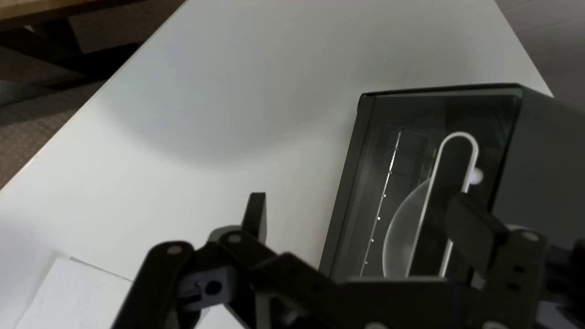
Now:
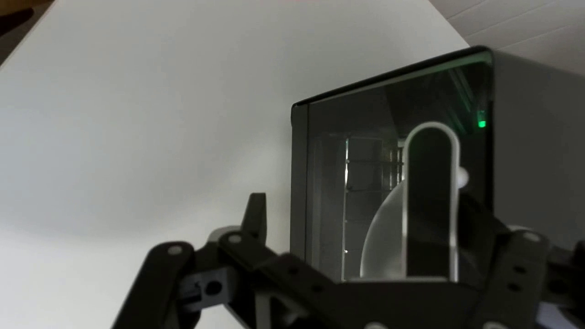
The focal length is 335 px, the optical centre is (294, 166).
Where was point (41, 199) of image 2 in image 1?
[168, 129]
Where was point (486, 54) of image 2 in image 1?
[519, 90]
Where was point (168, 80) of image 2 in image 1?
[269, 58]
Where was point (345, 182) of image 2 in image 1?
[391, 166]
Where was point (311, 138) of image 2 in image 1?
[370, 125]
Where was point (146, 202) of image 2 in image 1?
[236, 147]
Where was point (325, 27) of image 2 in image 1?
[404, 32]
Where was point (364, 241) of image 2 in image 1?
[395, 213]
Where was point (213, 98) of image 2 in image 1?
[300, 78]
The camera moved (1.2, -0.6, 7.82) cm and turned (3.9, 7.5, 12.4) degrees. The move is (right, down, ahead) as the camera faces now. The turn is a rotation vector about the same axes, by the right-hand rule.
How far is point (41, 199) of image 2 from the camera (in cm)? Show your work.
Same point in image 1: (168, 129)
Lens distortion: small
Without the rotation = (168, 129) rotated by (-3.9, -7.5, -12.4) degrees = (113, 185)
Parallax in x = 113 - 41 = 72 px
Pixels from centre = 113 - 294 = -181 px
Depth = (focal length * move right - pixels from centre * move ahead) / parallax = (335 * 1.2 - (-181) * 7.82) / 72 = (402 - (-1415.42)) / 72 = 1817.42 / 72 = 25.2 cm
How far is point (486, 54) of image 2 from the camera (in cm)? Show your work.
Same point in image 1: (519, 90)
Lens distortion: small
Without the rotation = (519, 90) rotated by (-3.9, -7.5, -12.4) degrees = (441, 80)
Parallax in x = 441 - 486 = -45 px
Pixels from centre = 441 - 294 = 147 px
Depth = (focal length * move right - pixels from centre * move ahead) / parallax = (335 * 1.2 - 147 * 7.82) / (-45) = (402 - 1149.54) / (-45) = -747.54 / (-45) = 16.6 cm
